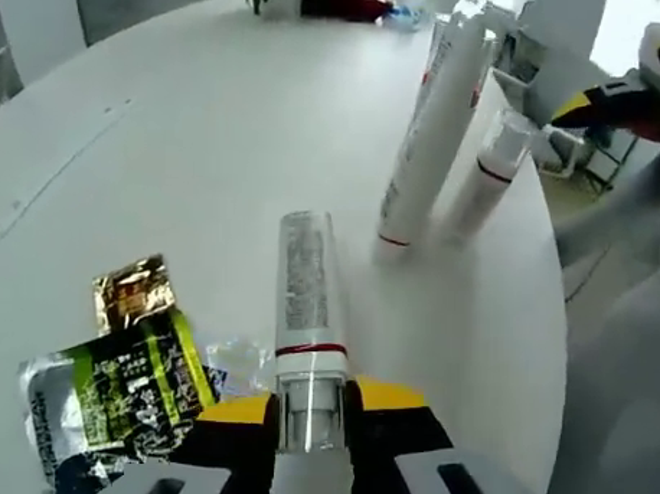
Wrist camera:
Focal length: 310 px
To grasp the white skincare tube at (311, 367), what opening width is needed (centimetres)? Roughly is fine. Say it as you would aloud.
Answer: Three centimetres.
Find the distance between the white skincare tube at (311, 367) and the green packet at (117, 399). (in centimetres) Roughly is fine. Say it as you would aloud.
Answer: Fourteen centimetres.
